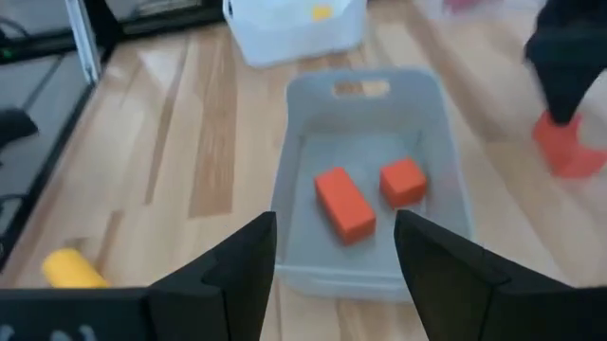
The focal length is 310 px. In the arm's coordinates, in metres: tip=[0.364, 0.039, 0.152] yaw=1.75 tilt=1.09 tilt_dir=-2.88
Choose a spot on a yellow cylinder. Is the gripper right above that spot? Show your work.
Yellow cylinder: pixel (70, 274)
Going straight down, the gripper lands at: (355, 335)
Error right in the picture ≈ -0.228 m
Error up in the picture ≈ 0.045 m
Picture right, in the arm's axes = (cos(yaw), sin(yaw)) = (cos(1.75), sin(1.75)) = (-0.178, 0.984)
Picture up, in the arm's axes = (-sin(yaw), cos(yaw)) = (-0.984, -0.178)
Move = error right * picture right + error up * picture up = -0.228 * (-0.178, 0.984) + 0.045 * (-0.984, -0.178) = (-0.004, -0.232) m
Target = tip + move = (0.364, 0.039) + (-0.004, -0.232) = (0.360, -0.193) m
Length of the move = sqrt((-0.004)^2 + (-0.232)^2) = 0.232 m
Lined up (within 0.02 m)? 0.232 >= 0.02, so no
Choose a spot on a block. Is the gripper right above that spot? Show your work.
Block: pixel (340, 197)
Going straight down, the gripper lands at: (355, 335)
Error right in the picture ≈ -0.001 m
Error up in the picture ≈ 0.099 m
Picture right, in the arm's axes = (cos(yaw), sin(yaw)) = (cos(1.75), sin(1.75)) = (-0.178, 0.984)
Picture up, in the arm's axes = (-sin(yaw), cos(yaw)) = (-0.984, -0.178)
Move = error right * picture right + error up * picture up = -0.001 * (-0.178, 0.984) + 0.099 * (-0.984, -0.178) = (-0.097, -0.019) m
Target = tip + move = (0.364, 0.039) + (-0.097, -0.019) = (0.267, 0.020) m
Length of the move = sqrt((-0.097)^2 + (-0.019)^2) = 0.099 m
Lined up (within 0.02 m)? 0.099 >= 0.02, so no
